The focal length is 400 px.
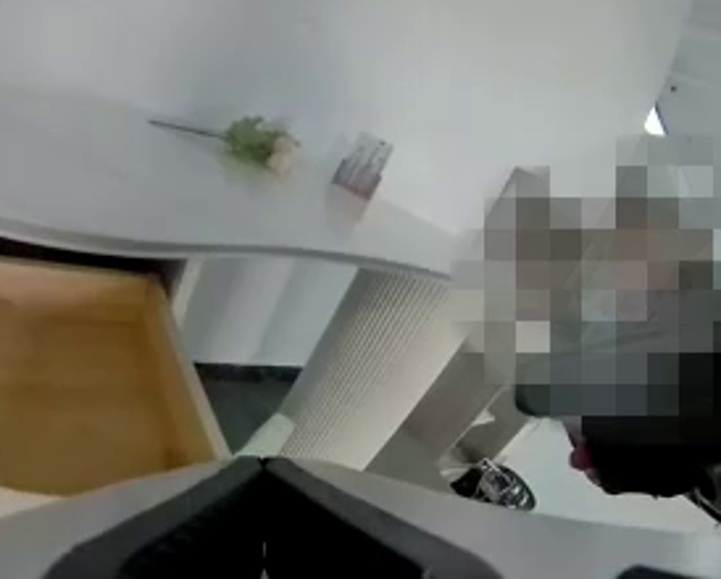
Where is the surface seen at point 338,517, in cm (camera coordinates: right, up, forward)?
(-0.3, -4.5, 7.4)

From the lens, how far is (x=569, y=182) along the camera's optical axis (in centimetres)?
176.6

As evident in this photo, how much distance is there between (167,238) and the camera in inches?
10.72

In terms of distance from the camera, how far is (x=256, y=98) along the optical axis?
0.813 m

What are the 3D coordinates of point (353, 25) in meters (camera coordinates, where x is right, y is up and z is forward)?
(0.009, 0.623, 0.841)

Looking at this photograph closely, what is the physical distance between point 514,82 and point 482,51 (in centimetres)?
20.3

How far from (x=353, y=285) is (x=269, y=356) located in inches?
21.79

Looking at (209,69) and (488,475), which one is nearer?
(209,69)

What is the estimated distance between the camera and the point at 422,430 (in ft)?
5.310

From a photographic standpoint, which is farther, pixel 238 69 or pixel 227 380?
pixel 227 380

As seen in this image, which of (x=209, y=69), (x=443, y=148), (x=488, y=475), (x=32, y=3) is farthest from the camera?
(x=488, y=475)

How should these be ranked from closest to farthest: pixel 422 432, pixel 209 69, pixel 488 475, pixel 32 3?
1. pixel 32 3
2. pixel 209 69
3. pixel 422 432
4. pixel 488 475

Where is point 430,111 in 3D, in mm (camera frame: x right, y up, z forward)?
(216, 507, 1108)

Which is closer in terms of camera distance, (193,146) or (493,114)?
(193,146)

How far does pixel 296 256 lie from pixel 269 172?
0.344m

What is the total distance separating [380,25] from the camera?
0.878 metres

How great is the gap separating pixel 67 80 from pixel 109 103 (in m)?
0.097

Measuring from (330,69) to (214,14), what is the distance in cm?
30.6

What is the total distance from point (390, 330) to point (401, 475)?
2.543ft

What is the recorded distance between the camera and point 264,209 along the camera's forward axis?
0.461 m

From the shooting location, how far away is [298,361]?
1.429m

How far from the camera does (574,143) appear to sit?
1628 mm

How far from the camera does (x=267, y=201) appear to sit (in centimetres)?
49.5
